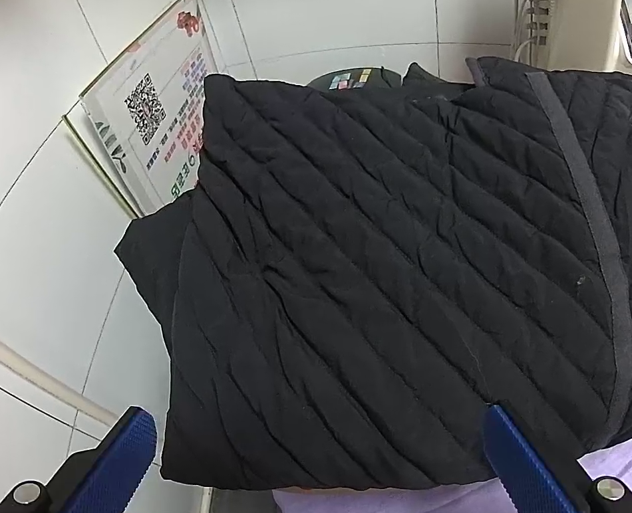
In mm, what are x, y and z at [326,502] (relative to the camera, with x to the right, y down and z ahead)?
(10, 236, 340)

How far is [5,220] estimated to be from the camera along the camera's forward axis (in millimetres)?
434

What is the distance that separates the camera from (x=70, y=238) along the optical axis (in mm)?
565

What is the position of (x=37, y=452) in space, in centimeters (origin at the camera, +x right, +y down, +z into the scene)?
(-40.2, 27.2, 43.2)

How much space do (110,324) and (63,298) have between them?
0.124 m

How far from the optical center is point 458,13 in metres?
0.948

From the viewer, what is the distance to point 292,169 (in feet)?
0.765

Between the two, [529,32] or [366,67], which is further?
[366,67]

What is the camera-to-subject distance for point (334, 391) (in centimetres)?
18.4

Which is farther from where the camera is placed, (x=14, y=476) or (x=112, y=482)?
(x=14, y=476)

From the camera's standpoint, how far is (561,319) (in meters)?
0.176

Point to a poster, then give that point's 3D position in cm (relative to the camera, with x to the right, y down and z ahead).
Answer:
[161, 121], at (-32.7, -29.3, 79.3)

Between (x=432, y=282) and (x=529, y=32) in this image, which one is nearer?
(x=432, y=282)

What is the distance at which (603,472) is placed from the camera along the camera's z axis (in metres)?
0.286

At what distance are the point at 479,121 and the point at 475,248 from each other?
87mm

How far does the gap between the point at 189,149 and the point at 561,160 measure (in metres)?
0.869

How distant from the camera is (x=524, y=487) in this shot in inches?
2.90

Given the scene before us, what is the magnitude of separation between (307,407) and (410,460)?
0.189 feet

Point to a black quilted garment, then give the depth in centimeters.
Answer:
(454, 279), 19.7 centimeters
